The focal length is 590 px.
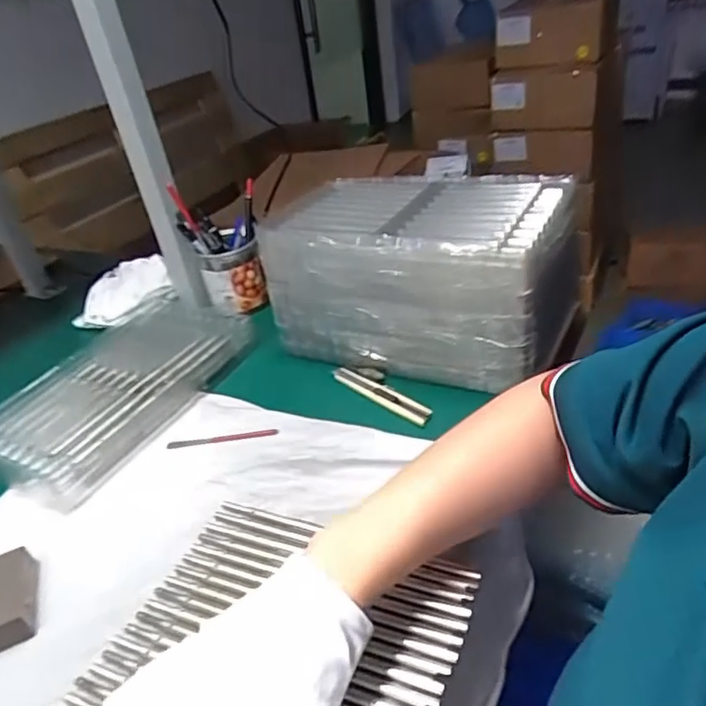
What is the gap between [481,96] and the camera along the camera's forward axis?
195.0 cm

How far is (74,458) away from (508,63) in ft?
5.210

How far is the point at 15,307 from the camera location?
86.3 cm

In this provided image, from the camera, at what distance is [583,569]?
0.654 meters

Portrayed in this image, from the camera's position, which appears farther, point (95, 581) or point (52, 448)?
point (52, 448)

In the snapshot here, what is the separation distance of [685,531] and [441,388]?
321 millimetres

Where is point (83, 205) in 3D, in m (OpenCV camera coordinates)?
(-0.749, -0.408, 1.631)

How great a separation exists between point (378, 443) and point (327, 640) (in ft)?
0.692

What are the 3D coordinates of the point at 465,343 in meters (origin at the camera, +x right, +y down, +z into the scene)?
(0.102, -0.009, 0.529)

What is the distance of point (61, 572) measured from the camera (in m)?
0.449

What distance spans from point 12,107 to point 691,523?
1.693 m

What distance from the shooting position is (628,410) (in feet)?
1.045

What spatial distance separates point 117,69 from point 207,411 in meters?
0.343

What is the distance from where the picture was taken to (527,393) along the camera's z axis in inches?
15.86

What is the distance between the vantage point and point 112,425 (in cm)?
55.3

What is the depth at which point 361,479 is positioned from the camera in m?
0.484

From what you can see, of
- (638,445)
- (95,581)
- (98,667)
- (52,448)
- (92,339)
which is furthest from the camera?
(92,339)

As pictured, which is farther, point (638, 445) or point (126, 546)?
point (126, 546)

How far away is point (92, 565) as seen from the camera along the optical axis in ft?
1.483

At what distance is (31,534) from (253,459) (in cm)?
18.8

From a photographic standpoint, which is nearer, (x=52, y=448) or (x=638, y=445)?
(x=638, y=445)

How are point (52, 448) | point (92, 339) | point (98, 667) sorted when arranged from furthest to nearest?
point (92, 339)
point (52, 448)
point (98, 667)

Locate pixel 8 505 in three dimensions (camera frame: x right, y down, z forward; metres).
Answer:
(-0.302, 0.134, 0.514)
